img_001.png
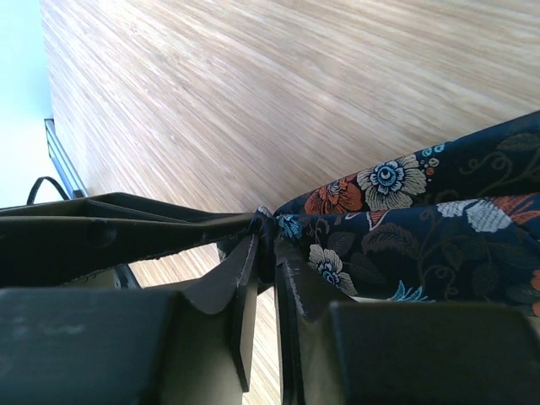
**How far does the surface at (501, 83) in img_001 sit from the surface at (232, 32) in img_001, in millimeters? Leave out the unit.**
117

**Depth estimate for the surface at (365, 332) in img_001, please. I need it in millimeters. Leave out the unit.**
37

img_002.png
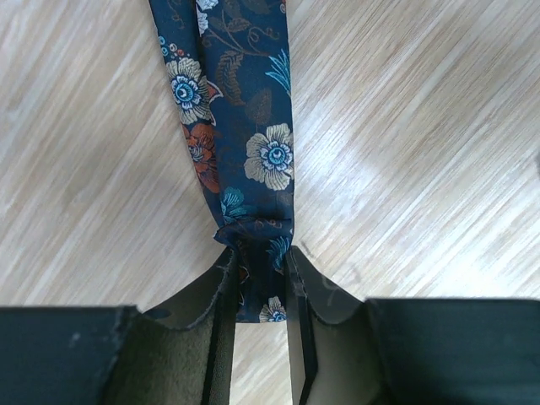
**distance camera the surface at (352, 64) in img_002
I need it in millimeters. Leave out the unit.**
131

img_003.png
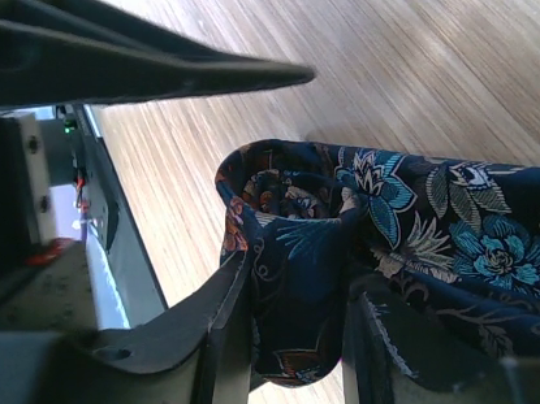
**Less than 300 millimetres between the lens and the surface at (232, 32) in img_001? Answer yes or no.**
Yes.

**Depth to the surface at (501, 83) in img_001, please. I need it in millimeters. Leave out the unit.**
82

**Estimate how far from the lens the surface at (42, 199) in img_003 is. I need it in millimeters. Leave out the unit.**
171

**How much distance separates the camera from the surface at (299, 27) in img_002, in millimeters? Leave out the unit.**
124

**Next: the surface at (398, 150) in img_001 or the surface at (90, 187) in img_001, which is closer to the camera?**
surface at (398, 150) in img_001

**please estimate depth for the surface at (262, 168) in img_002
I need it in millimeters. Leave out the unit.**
128

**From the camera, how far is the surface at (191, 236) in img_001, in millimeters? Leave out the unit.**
125

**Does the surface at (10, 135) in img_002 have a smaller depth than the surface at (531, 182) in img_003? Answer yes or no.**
No.

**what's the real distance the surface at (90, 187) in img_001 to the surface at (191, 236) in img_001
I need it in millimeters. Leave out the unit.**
388

